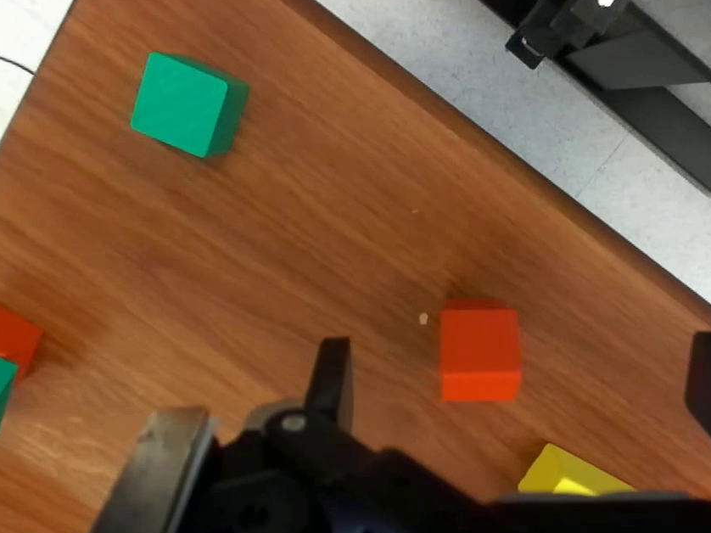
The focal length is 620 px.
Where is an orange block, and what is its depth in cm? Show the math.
Position in the image: (479, 322)
Endpoints: (480, 300), (480, 401)
Apparent size = 401 - 300 = 101 px
True size ≈ 4.1 cm
Distance from the camera = focal length · true size / apparent size = 620 · 4.1 / 101 = 25.2 cm
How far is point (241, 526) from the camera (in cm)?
11.3
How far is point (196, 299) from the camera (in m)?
0.28
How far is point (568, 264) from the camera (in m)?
0.27
